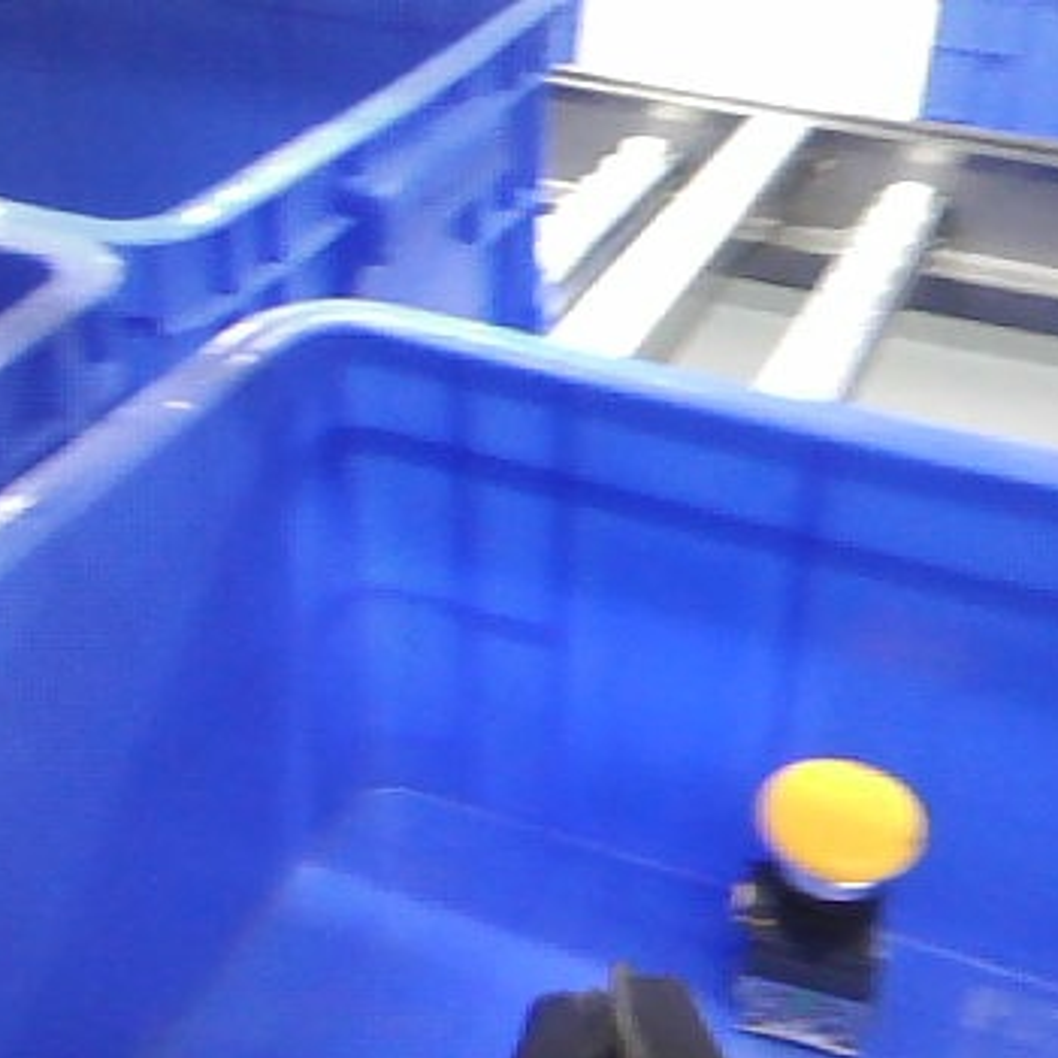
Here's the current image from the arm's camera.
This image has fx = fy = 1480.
A person stands in front of the camera, facing it. Which of their hands, right or left, is farther from the yellow button near (844, 823)?
a: left
b: right
-> b: right
Would the horizontal pixel coordinate of the centre be larger than that of the yellow button near (844, 823)?
a: no
b: yes
-> a: no
